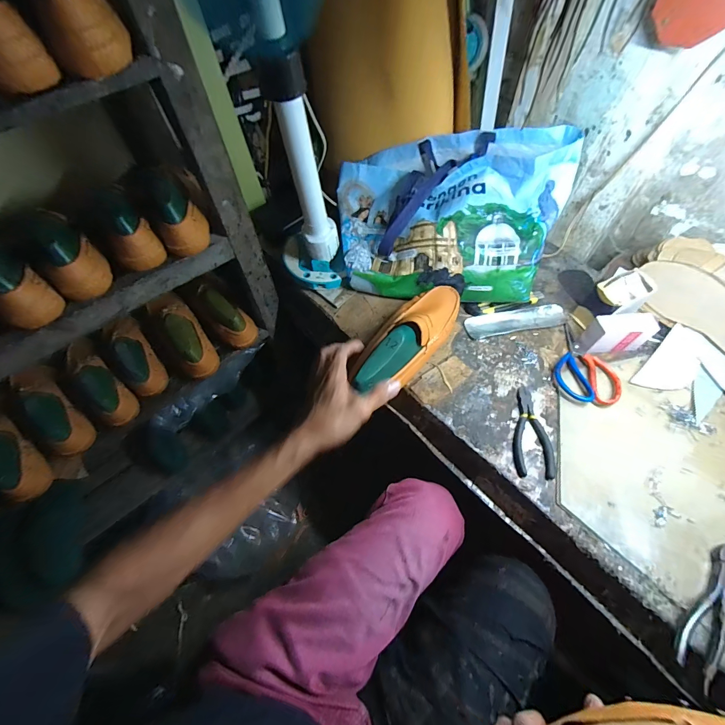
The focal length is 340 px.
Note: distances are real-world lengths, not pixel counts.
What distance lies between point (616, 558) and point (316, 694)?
426 mm

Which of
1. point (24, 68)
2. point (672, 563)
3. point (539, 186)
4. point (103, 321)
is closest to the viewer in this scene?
point (24, 68)

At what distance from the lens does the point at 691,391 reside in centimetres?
57.7

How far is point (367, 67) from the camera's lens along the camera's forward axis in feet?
1.936

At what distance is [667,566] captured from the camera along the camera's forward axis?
1.478 feet

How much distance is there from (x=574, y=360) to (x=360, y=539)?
489 millimetres

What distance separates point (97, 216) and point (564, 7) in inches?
34.48

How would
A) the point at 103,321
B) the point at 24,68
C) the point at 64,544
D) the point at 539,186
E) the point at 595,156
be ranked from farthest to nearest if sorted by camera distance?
1. the point at 64,544
2. the point at 595,156
3. the point at 539,186
4. the point at 103,321
5. the point at 24,68

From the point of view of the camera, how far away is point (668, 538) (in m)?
0.469

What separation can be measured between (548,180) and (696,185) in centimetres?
30.6

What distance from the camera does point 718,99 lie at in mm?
564

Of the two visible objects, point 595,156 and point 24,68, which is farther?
point 595,156

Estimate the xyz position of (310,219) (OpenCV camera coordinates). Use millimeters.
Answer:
(-92, -254, 602)

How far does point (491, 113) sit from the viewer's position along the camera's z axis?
798 mm

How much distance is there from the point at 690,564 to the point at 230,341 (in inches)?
33.85

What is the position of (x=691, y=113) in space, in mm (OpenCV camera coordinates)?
(576, -437, 595)

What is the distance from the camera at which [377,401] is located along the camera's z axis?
43.6 centimetres

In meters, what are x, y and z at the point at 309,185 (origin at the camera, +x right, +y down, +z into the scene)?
(-0.087, -0.288, 0.555)

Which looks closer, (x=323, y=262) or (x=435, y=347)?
(x=435, y=347)

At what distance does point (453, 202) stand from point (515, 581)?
2.107 feet

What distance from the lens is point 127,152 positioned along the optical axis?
716mm

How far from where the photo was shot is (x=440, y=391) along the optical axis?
1.968 feet

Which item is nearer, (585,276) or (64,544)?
(585,276)
